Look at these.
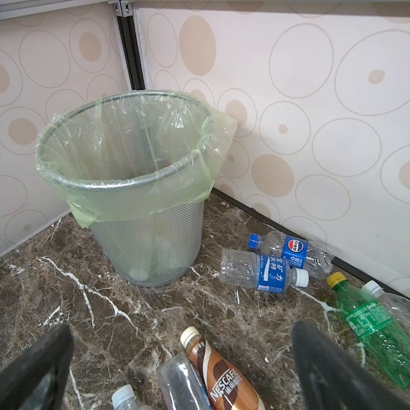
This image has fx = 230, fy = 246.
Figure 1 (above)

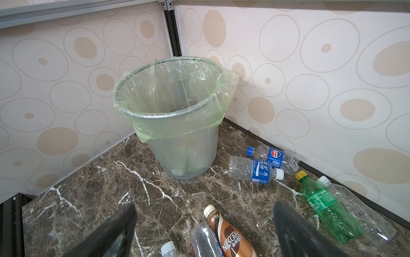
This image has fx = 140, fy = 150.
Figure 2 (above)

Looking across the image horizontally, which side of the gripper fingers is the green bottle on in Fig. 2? right
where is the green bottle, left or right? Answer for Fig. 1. right
